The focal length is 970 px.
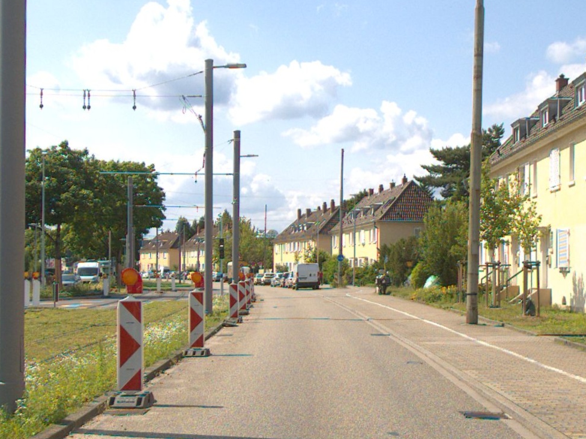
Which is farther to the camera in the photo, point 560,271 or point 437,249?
point 437,249

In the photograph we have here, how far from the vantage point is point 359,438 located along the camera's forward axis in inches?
335

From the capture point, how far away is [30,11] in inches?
391

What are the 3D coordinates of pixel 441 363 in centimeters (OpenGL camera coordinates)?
(242, -225, -1569)

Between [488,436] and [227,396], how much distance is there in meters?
3.71

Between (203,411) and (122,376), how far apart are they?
2742 mm

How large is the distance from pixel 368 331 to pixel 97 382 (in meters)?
12.8

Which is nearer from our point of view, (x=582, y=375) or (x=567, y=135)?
(x=582, y=375)

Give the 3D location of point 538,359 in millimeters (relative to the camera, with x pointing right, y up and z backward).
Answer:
(4148, -2252, -16122)

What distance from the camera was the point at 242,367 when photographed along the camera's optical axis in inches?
597

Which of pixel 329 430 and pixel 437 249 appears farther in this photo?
pixel 437 249

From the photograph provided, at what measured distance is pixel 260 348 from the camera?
19.0 metres

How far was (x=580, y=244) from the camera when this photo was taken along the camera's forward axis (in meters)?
33.0

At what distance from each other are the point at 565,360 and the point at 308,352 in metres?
4.57

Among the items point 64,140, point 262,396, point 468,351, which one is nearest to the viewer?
point 262,396

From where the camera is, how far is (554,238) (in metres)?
36.6

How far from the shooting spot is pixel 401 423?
30.9 ft

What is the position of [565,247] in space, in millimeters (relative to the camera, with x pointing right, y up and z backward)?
(9791, -977, -34403)

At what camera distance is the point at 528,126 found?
146ft

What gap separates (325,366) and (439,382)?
2.44 metres

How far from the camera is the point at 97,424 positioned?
374 inches

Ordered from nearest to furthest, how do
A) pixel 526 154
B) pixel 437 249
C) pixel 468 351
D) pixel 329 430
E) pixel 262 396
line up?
1. pixel 329 430
2. pixel 262 396
3. pixel 468 351
4. pixel 526 154
5. pixel 437 249

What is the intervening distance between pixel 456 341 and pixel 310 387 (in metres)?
8.38
